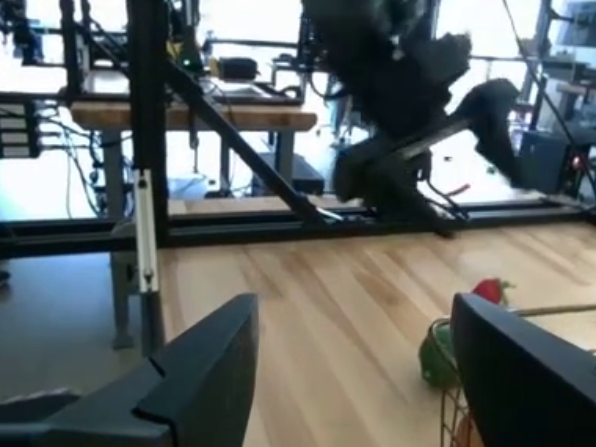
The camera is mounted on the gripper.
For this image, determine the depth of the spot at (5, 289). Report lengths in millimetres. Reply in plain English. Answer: The spot at (5, 289) appears at a camera distance of 2174 mm.
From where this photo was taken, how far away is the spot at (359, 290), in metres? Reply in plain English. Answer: Measured from the camera, the spot at (359, 290) is 0.598 m away.
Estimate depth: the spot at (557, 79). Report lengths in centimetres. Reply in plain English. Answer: In camera coordinates, the spot at (557, 79) has a depth of 394.9 cm.
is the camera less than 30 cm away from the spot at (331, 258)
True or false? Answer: False.
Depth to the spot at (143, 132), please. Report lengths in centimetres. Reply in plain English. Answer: The camera is separated from the spot at (143, 132) by 60.6 cm.
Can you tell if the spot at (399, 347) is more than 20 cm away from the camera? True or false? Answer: True.
